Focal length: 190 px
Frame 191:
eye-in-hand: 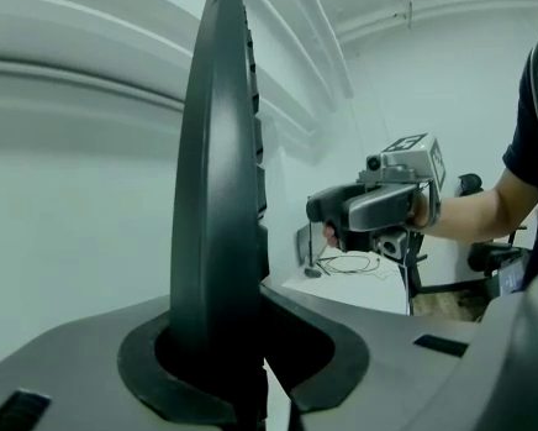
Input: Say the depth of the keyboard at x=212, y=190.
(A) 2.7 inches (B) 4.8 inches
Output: (A) 2.7 inches
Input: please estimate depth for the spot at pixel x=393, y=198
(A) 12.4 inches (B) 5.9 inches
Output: (B) 5.9 inches
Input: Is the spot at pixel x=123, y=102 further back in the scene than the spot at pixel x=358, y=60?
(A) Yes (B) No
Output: (B) No
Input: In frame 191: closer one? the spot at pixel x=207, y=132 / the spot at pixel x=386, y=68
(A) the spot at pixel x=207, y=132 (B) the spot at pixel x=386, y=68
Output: (A) the spot at pixel x=207, y=132
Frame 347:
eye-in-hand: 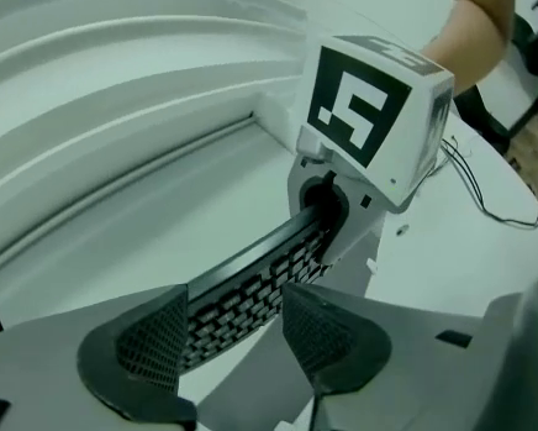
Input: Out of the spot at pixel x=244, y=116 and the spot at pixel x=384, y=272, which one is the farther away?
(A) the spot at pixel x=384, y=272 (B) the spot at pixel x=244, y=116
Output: (B) the spot at pixel x=244, y=116
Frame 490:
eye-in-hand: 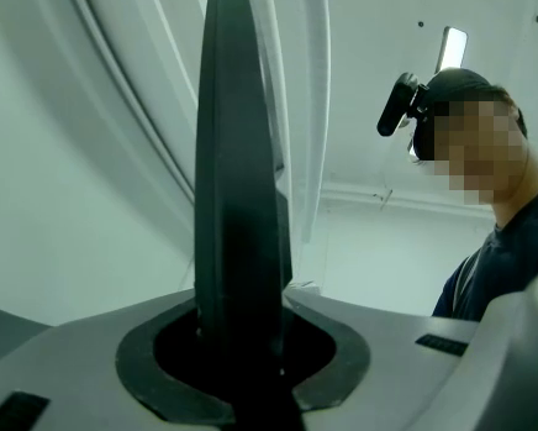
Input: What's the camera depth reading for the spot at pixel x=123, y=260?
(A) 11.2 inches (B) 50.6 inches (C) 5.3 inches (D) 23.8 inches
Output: (D) 23.8 inches
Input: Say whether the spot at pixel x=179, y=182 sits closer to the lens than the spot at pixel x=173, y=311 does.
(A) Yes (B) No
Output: (B) No
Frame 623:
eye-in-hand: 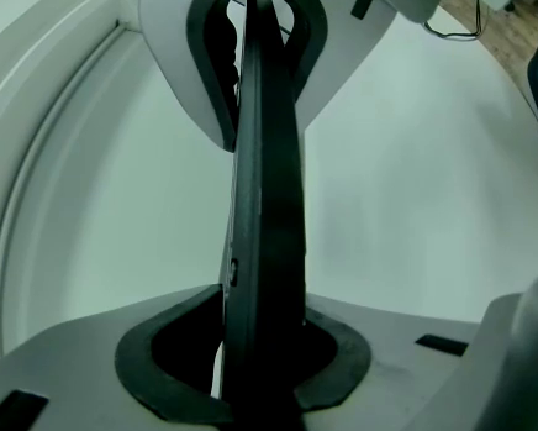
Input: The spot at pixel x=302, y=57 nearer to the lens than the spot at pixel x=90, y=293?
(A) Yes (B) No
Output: (A) Yes
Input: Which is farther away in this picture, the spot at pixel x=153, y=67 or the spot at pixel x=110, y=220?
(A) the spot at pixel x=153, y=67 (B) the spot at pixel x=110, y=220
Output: (A) the spot at pixel x=153, y=67
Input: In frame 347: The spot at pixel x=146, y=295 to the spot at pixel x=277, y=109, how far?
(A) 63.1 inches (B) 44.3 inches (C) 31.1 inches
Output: (B) 44.3 inches
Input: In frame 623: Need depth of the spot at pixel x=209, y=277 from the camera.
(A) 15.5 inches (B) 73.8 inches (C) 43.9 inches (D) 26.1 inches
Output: (D) 26.1 inches
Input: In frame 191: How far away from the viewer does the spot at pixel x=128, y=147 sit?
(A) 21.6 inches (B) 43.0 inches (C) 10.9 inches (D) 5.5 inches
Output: (A) 21.6 inches
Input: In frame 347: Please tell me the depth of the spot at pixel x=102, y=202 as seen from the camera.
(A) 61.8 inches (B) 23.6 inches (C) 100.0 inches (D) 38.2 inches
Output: (B) 23.6 inches
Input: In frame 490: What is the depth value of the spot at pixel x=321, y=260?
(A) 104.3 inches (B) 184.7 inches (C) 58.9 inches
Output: (C) 58.9 inches
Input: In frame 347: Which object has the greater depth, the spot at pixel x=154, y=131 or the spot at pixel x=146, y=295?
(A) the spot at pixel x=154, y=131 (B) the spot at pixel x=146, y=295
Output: (A) the spot at pixel x=154, y=131
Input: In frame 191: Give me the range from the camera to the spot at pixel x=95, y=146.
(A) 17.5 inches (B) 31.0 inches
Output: (A) 17.5 inches
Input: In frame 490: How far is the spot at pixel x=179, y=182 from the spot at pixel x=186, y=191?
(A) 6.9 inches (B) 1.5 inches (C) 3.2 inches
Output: (C) 3.2 inches
